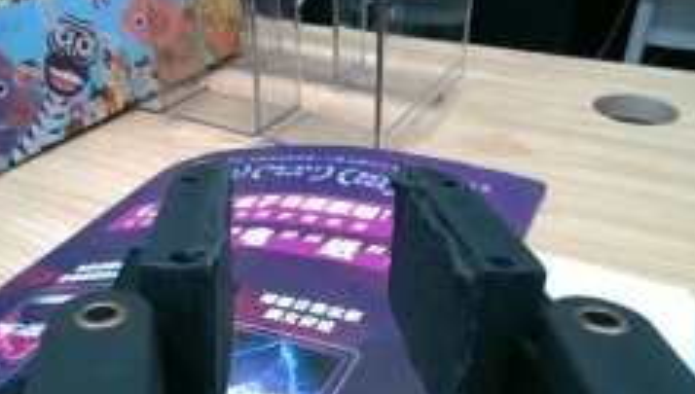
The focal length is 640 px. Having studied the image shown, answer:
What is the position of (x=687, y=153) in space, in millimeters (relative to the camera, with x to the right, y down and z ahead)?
(190, -25, 386)

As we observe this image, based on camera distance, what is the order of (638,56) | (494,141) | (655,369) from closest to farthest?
(655,369)
(494,141)
(638,56)

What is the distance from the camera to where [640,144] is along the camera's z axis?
39.3cm

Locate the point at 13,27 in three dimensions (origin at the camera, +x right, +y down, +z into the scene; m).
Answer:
(-0.198, -0.101, 0.353)

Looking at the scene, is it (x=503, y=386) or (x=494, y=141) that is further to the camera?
(x=494, y=141)

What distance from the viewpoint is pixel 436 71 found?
0.407m

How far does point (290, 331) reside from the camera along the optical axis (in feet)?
0.609

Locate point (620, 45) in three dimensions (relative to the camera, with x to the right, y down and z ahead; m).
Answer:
(0.749, -0.423, 1.874)

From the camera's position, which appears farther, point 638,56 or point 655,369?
point 638,56

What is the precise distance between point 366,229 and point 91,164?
0.214 m

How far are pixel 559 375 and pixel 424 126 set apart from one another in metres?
0.351

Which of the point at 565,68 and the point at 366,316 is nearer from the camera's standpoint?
the point at 366,316

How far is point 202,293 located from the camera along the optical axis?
0.242 feet

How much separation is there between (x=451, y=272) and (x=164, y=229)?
38 mm

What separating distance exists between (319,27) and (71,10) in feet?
0.752

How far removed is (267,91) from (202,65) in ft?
0.301

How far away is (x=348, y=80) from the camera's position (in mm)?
478

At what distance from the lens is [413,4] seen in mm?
342

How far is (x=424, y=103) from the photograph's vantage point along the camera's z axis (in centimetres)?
40.6

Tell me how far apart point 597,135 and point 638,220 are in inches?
3.60

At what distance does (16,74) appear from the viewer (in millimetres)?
358

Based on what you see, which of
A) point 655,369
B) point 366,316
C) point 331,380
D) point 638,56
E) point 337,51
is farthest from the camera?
point 638,56

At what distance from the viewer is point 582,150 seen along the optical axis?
388 millimetres
